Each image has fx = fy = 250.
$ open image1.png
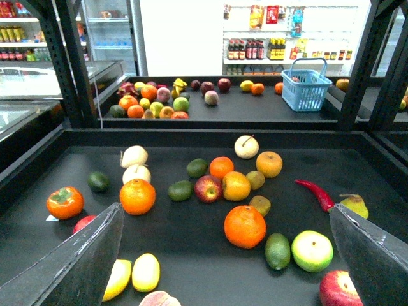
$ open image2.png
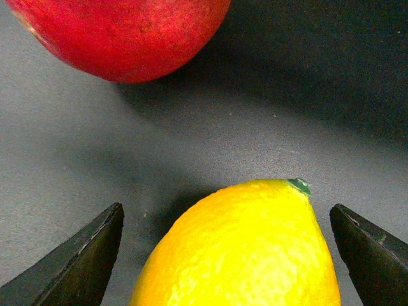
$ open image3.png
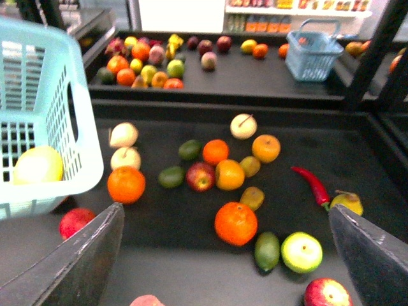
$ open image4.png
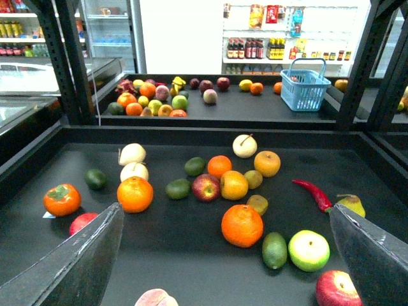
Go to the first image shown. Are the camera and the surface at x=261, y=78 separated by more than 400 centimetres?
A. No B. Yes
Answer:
A
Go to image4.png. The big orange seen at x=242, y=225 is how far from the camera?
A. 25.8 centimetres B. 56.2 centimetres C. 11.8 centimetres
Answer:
B
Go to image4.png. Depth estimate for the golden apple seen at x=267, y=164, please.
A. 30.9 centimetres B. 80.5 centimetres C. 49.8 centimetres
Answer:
B
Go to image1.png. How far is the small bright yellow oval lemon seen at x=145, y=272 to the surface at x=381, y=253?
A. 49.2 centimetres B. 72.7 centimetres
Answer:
A
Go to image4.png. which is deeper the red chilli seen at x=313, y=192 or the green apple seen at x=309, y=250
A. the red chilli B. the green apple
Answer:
A
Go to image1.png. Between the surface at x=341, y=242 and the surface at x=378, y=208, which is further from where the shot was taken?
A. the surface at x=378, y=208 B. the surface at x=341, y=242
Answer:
A
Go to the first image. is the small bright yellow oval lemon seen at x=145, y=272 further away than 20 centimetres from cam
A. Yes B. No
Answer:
A
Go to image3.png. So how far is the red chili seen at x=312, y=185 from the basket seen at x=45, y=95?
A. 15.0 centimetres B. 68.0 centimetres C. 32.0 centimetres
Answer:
B
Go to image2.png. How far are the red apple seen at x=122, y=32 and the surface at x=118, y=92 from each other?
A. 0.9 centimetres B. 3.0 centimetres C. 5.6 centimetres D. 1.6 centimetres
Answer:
C
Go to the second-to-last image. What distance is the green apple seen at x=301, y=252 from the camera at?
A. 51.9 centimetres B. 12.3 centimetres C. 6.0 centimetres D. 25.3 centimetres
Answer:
A
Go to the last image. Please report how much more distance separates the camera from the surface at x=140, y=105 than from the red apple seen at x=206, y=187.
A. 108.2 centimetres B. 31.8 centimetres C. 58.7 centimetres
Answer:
C
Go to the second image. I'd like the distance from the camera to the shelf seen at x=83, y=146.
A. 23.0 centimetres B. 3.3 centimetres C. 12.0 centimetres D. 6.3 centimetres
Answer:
C
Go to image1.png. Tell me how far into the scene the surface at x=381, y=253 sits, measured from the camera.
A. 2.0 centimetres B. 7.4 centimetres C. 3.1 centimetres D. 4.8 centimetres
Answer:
B
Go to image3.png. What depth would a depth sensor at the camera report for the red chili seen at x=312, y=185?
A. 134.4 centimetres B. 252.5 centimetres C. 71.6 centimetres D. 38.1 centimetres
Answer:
C
